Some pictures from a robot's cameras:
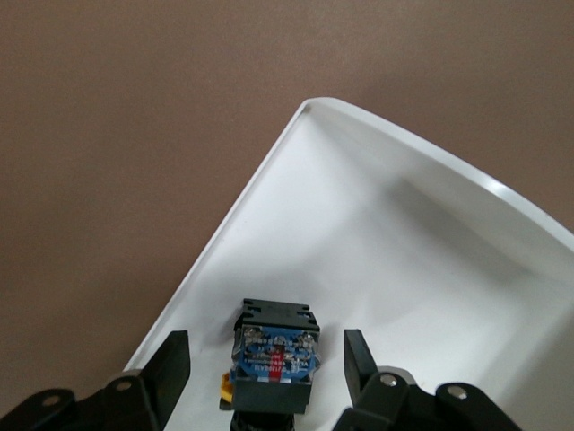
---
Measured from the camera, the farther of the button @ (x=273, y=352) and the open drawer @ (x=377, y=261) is the open drawer.
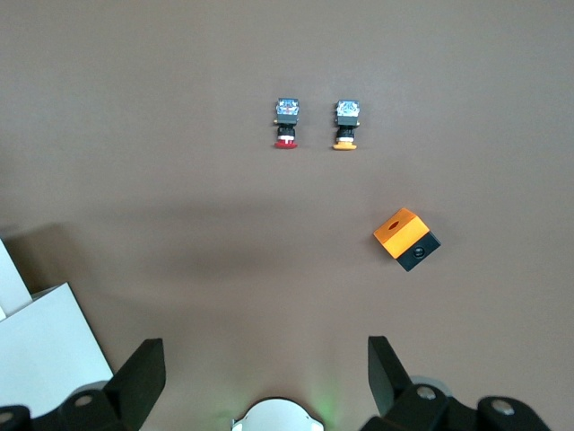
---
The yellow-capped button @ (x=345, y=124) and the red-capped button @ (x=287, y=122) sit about 10 cm from each other.
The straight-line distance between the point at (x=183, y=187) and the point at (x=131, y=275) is 20 cm.
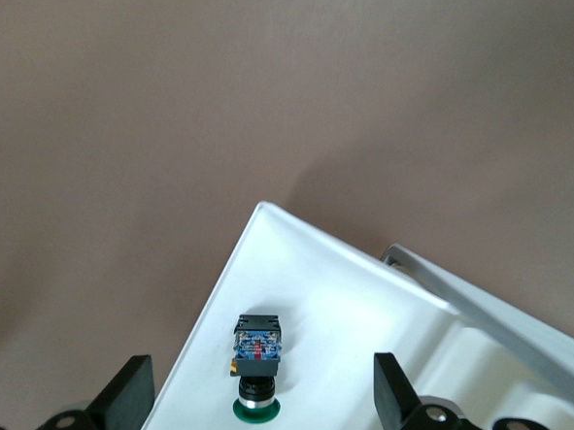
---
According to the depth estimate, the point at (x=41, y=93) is 34 cm from the camera.
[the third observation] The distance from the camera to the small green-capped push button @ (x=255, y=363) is 28 cm.
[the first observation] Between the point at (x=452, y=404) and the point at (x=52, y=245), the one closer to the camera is the point at (x=452, y=404).
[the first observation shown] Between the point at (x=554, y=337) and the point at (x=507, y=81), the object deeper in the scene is the point at (x=507, y=81).
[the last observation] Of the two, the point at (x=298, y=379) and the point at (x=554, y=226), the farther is the point at (x=554, y=226).
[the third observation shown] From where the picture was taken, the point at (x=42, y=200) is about 36 cm away.
